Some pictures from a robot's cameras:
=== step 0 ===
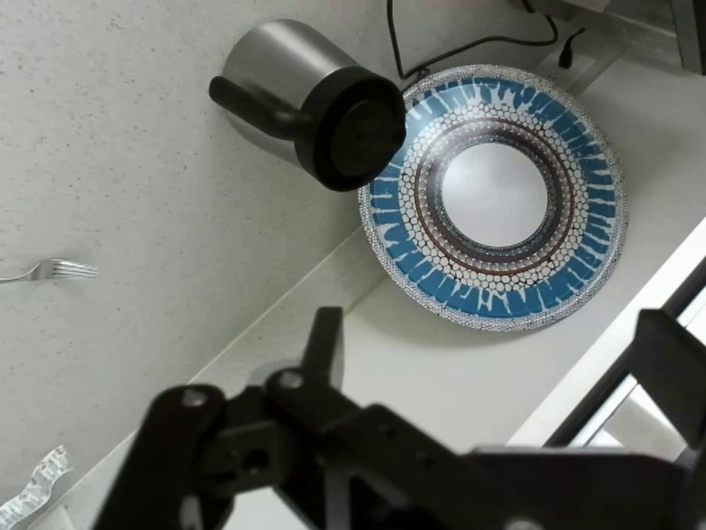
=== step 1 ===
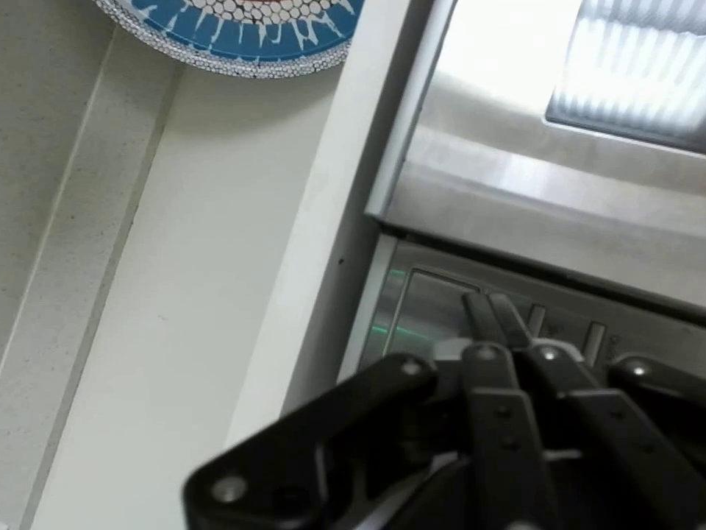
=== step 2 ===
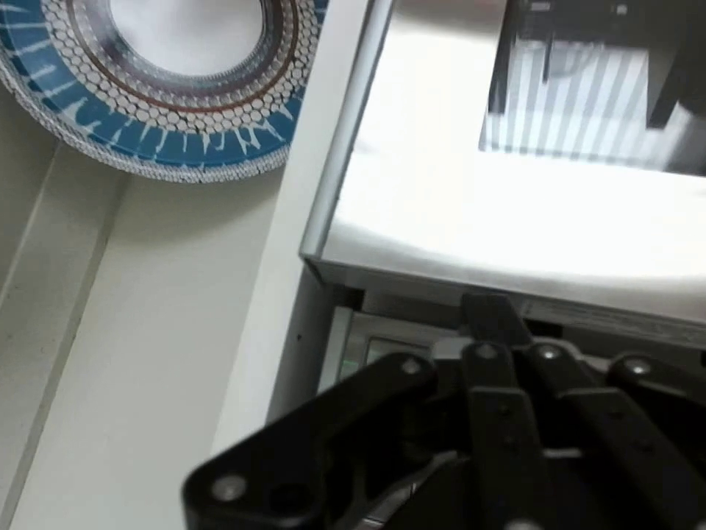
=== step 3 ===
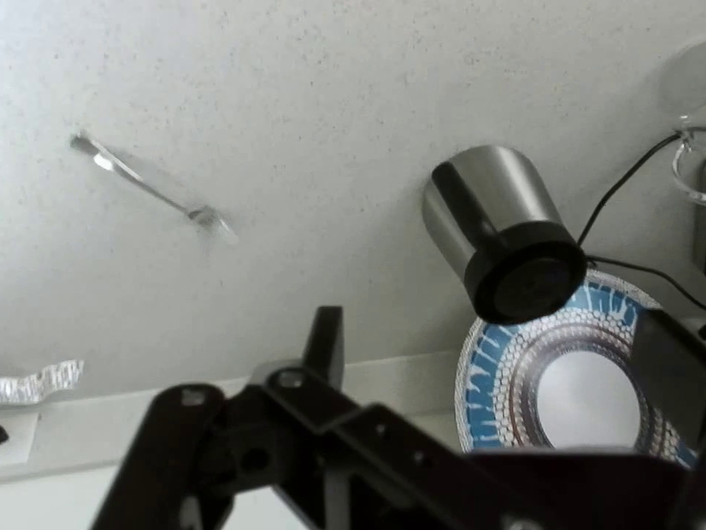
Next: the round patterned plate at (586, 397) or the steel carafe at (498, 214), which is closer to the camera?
The steel carafe.
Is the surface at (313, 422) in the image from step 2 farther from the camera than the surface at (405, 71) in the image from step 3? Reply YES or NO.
NO.
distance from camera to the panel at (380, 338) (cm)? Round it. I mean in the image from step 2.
22 cm.
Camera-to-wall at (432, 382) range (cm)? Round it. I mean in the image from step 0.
78 cm.
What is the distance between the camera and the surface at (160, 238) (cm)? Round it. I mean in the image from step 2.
67 cm.
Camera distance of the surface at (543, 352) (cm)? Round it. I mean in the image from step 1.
12 cm.
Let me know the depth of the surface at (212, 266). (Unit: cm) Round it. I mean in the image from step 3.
70 cm.
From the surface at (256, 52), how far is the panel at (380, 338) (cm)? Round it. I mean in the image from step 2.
55 cm.
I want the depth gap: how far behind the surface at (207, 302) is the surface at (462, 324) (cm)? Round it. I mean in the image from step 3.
15 cm.
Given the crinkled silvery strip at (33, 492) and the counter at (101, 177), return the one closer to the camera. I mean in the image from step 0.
The counter.
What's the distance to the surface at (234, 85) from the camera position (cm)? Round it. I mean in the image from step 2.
65 cm.
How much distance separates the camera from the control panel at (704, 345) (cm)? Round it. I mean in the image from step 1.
18 cm.
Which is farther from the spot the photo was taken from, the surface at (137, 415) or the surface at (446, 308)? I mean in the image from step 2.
The surface at (137, 415).
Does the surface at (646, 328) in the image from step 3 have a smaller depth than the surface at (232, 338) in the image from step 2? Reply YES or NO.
YES.
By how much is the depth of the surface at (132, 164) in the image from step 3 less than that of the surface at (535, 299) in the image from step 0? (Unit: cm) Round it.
21 cm.
